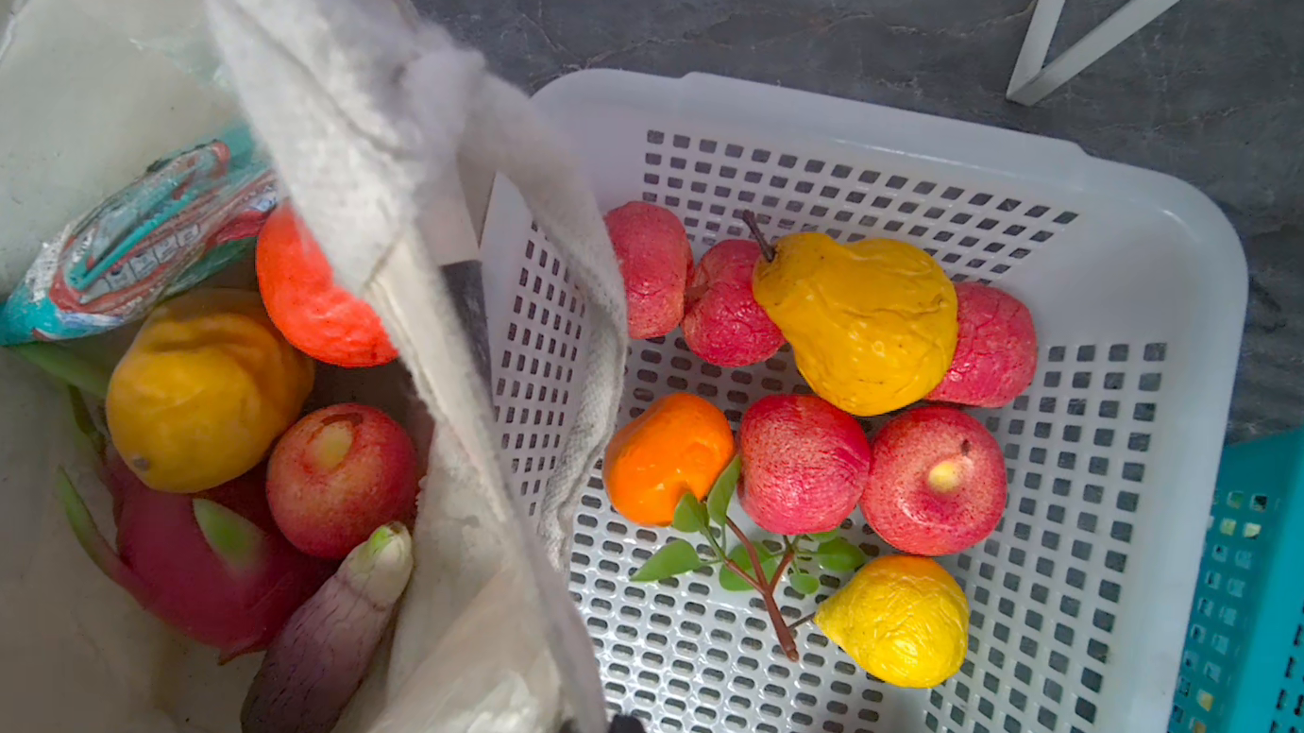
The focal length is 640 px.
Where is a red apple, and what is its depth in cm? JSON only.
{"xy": [937, 489], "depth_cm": 26.8}
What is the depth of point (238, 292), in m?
0.260
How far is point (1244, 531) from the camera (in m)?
0.224
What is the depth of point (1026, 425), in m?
0.276
